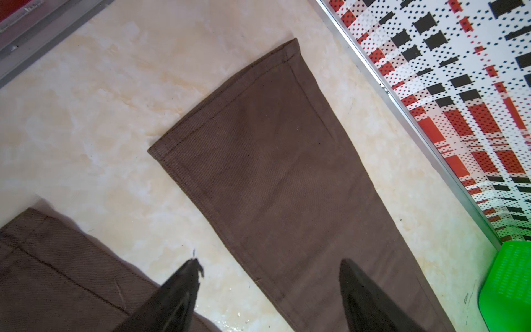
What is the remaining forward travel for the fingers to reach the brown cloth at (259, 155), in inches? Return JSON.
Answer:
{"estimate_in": 5.8}
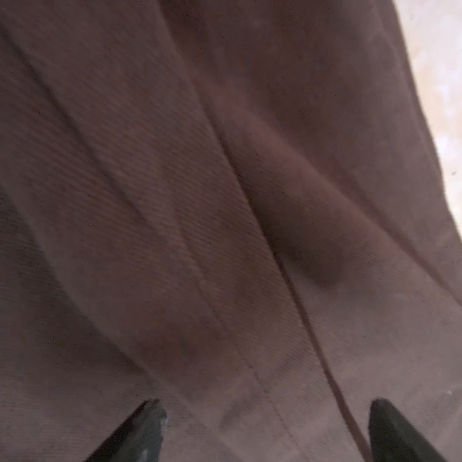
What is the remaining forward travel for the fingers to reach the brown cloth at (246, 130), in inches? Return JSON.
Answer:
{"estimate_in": 1.8}
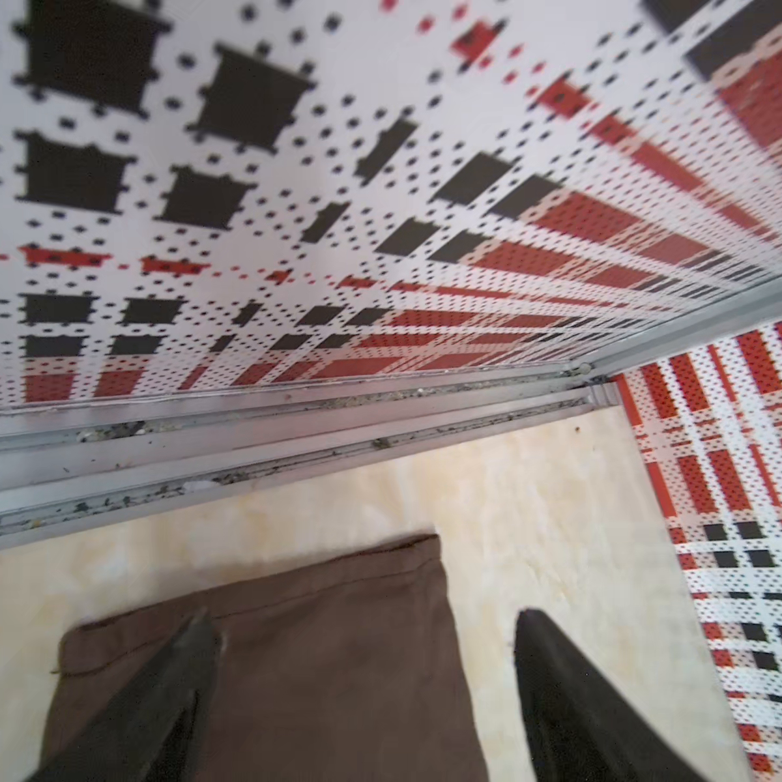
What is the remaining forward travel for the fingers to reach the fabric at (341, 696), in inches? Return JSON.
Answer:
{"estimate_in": 3.1}
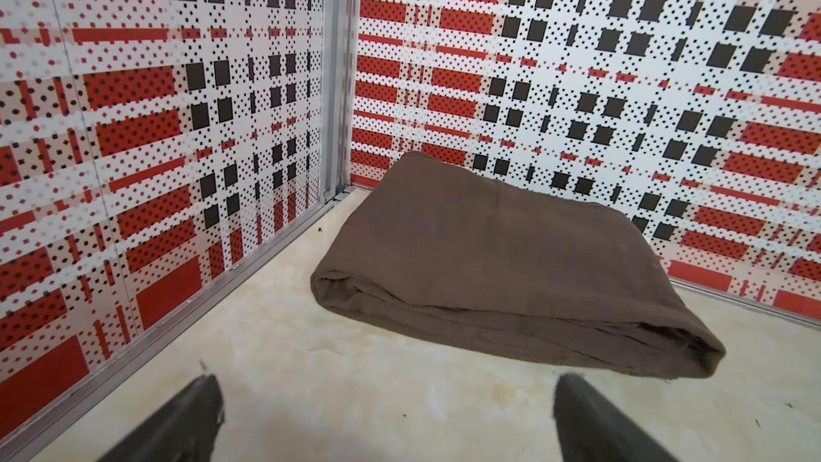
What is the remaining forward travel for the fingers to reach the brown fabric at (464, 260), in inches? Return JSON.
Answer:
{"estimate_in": 8.4}
